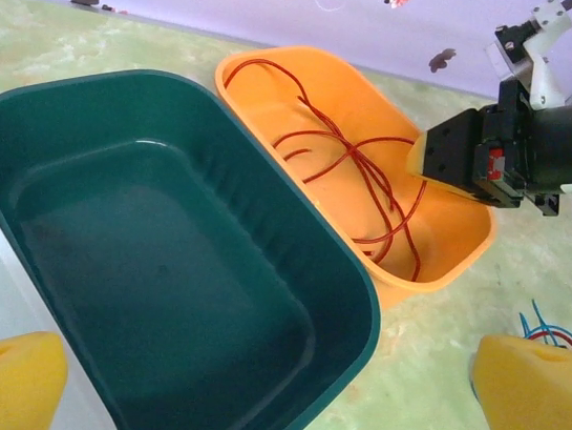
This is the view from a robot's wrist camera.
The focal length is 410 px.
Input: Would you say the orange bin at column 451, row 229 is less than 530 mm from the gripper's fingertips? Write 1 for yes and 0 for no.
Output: 1
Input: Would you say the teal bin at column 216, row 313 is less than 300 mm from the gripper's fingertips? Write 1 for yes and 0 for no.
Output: 1
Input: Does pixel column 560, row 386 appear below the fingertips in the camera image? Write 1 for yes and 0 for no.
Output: 1
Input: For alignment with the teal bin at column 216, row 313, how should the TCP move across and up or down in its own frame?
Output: left by 35 mm, down by 123 mm
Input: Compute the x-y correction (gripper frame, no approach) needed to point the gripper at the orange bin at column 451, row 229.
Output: right by 159 mm, down by 127 mm
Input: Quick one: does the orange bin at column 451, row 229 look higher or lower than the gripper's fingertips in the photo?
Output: higher
